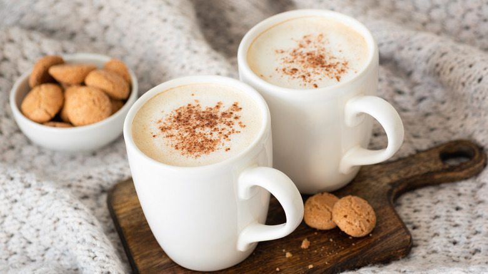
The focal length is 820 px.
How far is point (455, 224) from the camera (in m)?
0.55
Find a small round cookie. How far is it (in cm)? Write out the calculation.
Pixel: (71, 72)
Edges: (49, 74), (96, 69)
Apparent size = sqrt((96 - 49)^2 + (74 - 69)^2) = 47 px
Real size ≈ 3.5 cm
Depth = focal length * real size / apparent size = 820 * 3.5 / 47 = 61.1 cm
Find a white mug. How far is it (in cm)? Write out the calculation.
Pixel: (213, 194)
Edges: (129, 113), (273, 239)
Apparent size = sqrt((273 - 129)^2 + (239 - 113)^2) = 191 px
Real size ≈ 11.0 cm
Depth = focal length * real size / apparent size = 820 * 11.0 / 191 = 47.2 cm
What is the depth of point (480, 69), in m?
0.60
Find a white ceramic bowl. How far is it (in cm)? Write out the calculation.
Pixel: (74, 133)
Edges: (15, 119), (126, 113)
Apparent size = sqrt((126 - 15)^2 + (119 - 113)^2) = 111 px
Real size ≈ 8.3 cm
Depth = focal length * real size / apparent size = 820 * 8.3 / 111 = 61.3 cm
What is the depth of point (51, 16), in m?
0.70
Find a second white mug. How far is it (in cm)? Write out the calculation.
Pixel: (318, 96)
Edges: (288, 12), (350, 181)
Apparent size = sqrt((350 - 288)^2 + (181 - 12)^2) = 180 px
Real size ≈ 11.4 cm
Depth = focal length * real size / apparent size = 820 * 11.4 / 180 = 51.9 cm
